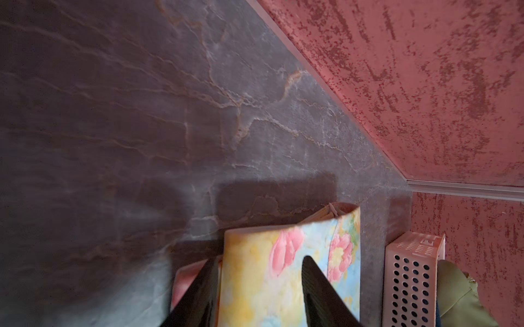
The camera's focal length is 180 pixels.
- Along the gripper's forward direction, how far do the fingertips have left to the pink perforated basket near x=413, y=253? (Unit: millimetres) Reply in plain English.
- The fingertips would draw even with the pink perforated basket near x=413, y=253 after a forward move of 187 millimeters.
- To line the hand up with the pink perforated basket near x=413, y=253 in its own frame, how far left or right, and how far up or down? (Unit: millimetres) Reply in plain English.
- To line the gripper up with the pink perforated basket near x=413, y=253 in its own frame, it should move 306 millimeters right and 230 millimeters down.
